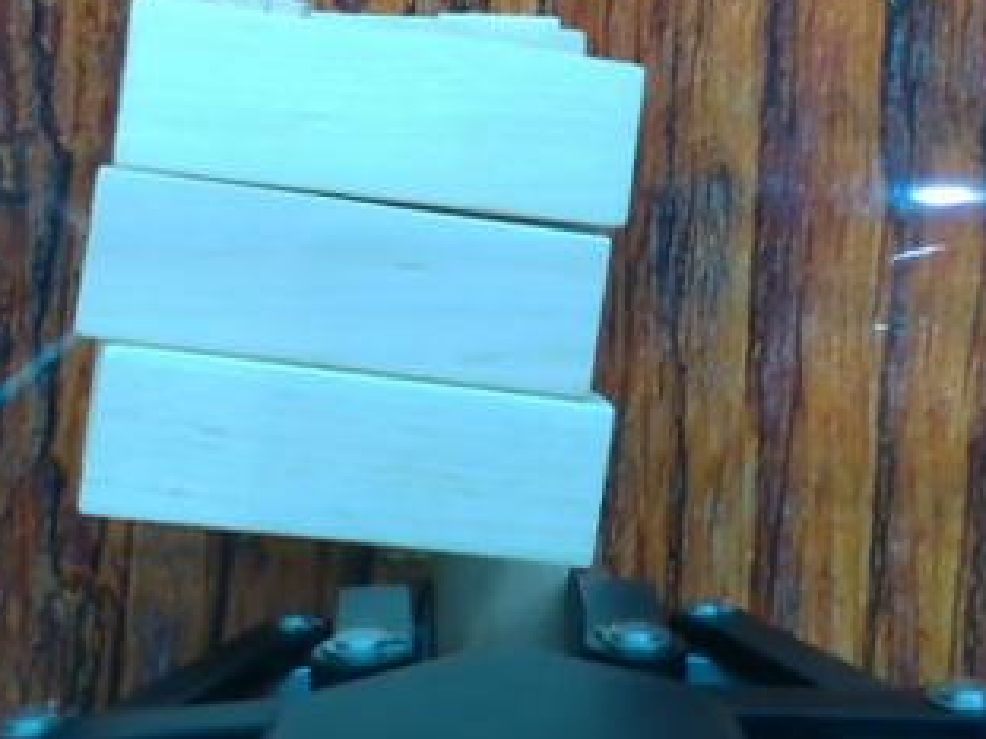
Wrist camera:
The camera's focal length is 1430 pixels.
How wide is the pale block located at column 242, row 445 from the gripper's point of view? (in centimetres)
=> 2.4 centimetres
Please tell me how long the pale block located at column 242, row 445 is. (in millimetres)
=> 75 millimetres
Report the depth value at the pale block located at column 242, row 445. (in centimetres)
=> 20.9 centimetres
